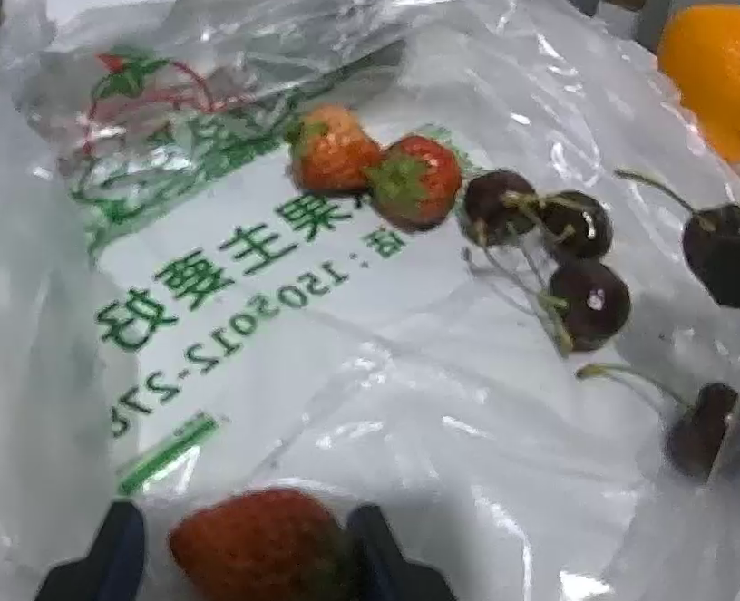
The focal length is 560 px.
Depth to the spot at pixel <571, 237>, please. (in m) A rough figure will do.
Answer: 0.20 meters
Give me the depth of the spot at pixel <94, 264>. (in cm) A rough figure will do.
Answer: 17 centimeters
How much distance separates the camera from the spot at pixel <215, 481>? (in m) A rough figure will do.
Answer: 0.13 meters
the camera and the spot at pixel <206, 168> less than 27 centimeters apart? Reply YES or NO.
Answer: YES
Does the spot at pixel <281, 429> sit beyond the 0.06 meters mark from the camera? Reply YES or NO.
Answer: YES
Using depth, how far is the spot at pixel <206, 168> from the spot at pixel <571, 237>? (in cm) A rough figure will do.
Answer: 14 centimeters
